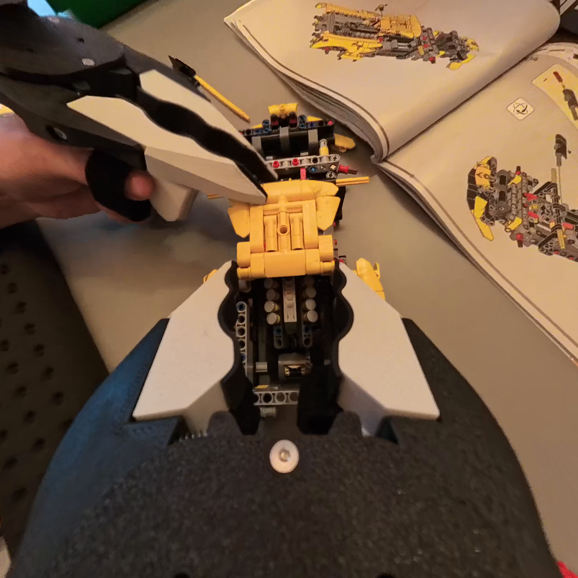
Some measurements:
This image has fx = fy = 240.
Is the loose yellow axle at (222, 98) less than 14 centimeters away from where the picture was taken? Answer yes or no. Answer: No.
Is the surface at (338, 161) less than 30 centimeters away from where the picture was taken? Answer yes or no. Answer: Yes.
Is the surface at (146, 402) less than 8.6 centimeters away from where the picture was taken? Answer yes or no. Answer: Yes.
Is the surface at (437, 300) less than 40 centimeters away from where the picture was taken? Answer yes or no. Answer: Yes.
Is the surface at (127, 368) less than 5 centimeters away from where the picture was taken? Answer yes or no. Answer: No.
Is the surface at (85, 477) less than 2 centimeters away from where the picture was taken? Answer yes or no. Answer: No.
